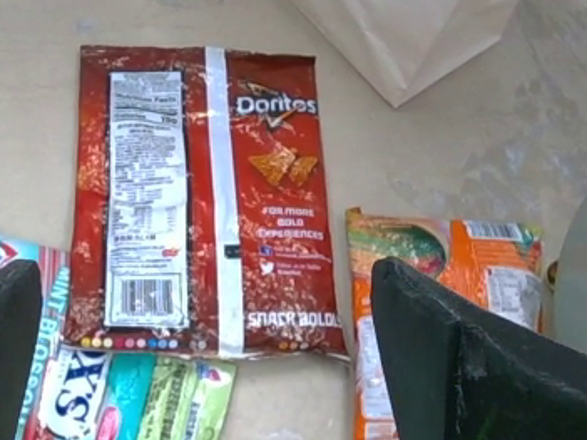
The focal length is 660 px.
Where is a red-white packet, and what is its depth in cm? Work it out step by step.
Pixel: (208, 201)
Endpoints: (75, 193), (326, 208)
Apparent size = sqrt((326 - 75)**2 + (208 - 193)**2) = 251 px
True size ~ 17.0 cm
Depth = focal length * true size / apparent size = 660 * 17.0 / 251 = 44.7 cm
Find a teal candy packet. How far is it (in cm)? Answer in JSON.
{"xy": [57, 377], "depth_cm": 38.1}
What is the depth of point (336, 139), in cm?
48.4
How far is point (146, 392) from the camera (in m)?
0.39
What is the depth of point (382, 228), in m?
0.43
